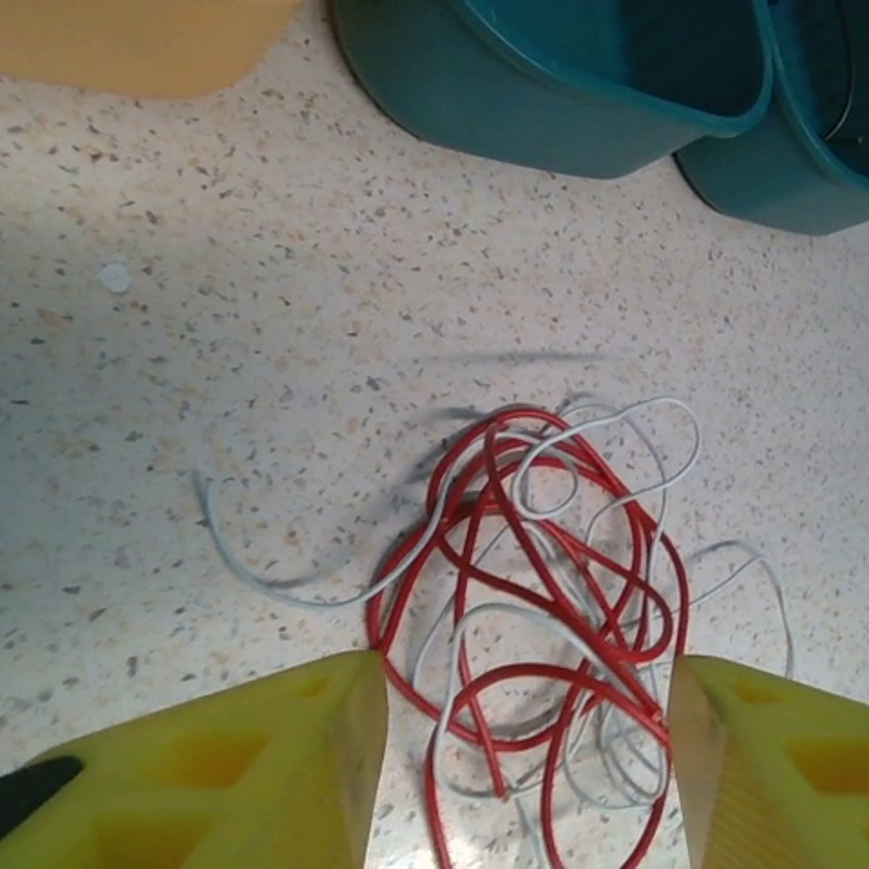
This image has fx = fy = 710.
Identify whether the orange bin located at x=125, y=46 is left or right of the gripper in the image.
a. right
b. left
b
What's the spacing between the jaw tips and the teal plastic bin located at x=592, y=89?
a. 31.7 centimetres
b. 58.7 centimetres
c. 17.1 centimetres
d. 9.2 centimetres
c
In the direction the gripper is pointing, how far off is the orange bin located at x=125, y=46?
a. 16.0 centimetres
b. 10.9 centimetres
b
